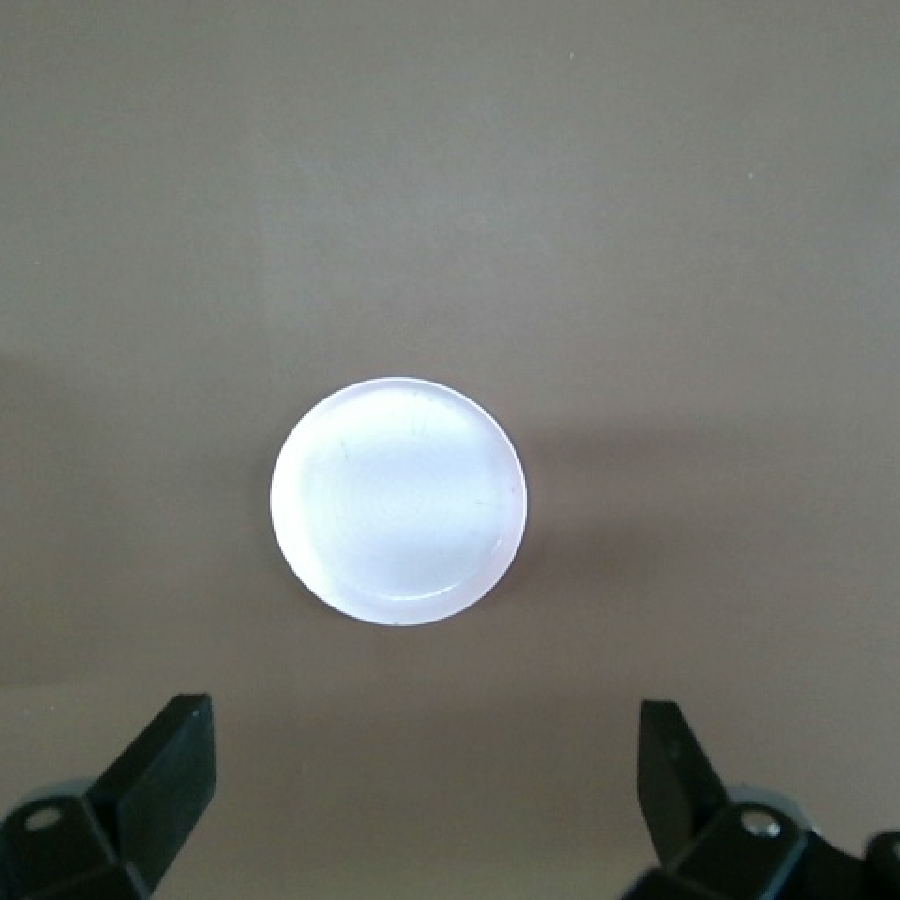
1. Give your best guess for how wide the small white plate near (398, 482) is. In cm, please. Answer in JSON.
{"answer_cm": 18.6}
